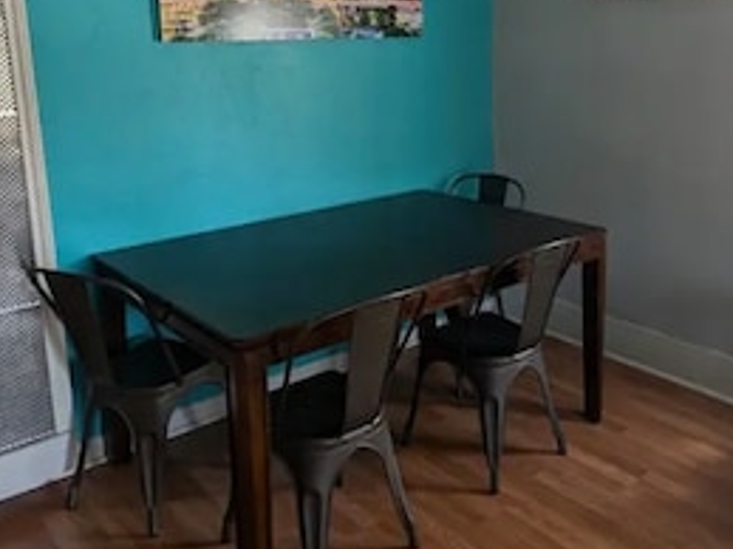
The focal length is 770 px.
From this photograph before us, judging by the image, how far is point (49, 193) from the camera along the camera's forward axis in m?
2.57

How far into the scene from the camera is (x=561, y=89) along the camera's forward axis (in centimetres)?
347

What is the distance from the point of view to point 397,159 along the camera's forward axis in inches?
138

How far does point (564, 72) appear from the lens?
3.44m

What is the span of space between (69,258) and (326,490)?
4.11 ft

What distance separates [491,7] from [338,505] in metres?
2.46

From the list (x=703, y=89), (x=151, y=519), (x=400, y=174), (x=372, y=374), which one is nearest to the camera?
(x=372, y=374)

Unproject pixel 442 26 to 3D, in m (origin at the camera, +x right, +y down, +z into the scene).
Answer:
(0.37, -1.17, 3.53)

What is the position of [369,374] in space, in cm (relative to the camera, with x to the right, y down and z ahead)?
(1, 25, 204)

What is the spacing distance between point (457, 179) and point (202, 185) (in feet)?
4.48

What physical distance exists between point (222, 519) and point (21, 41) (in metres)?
1.59

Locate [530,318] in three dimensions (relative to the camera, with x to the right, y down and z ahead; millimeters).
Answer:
(548, 136, 2531)

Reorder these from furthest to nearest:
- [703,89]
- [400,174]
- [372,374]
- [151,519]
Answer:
[400,174] > [703,89] > [151,519] > [372,374]

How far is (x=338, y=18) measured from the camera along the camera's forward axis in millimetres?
3130

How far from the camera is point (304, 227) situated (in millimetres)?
2978

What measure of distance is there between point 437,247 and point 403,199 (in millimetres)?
818

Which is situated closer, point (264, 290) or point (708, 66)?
point (264, 290)

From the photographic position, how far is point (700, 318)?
3.16 meters

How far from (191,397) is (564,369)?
5.30 ft

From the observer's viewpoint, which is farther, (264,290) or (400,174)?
(400,174)

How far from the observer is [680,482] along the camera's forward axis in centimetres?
259

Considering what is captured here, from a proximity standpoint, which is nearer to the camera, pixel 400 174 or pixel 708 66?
pixel 708 66

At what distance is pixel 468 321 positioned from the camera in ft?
9.05
